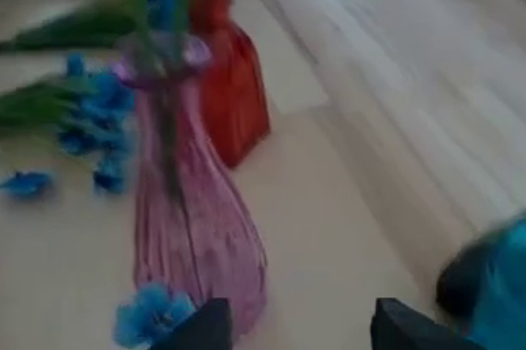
Question: As viewed from the wrist camera, by how much is the red vase at (236,112) above or below the gripper's line? A rough figure will do.
Answer: Up 7 millimeters.

Question: How far does the hand need to go straight ahead to be even with the red vase at (236,112)?
a. 112 millimeters
b. 513 millimeters
c. 239 millimeters
d. 1101 millimeters
Answer: c

Question: How distant is the pink vase at (198,244) from the gripper fingertips?
a. 56 millimeters
b. 26 millimeters
c. 123 millimeters
Answer: c

